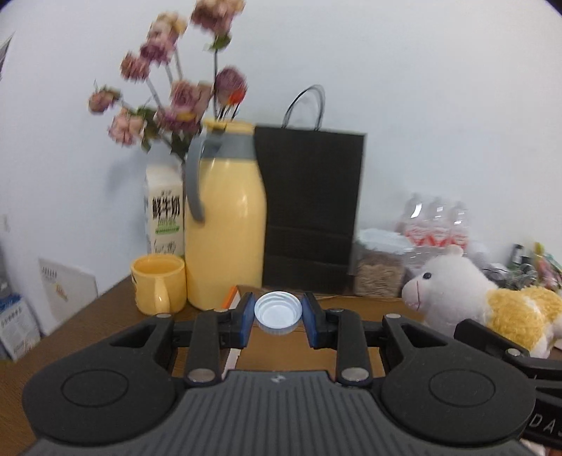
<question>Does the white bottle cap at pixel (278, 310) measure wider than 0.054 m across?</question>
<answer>no</answer>
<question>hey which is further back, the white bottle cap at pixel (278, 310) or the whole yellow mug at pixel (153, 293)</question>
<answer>the whole yellow mug</answer>
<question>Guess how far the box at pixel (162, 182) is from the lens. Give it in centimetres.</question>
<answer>around 47.5 cm</answer>
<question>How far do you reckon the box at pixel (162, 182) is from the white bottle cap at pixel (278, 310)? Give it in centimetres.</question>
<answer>around 44.1 cm</answer>
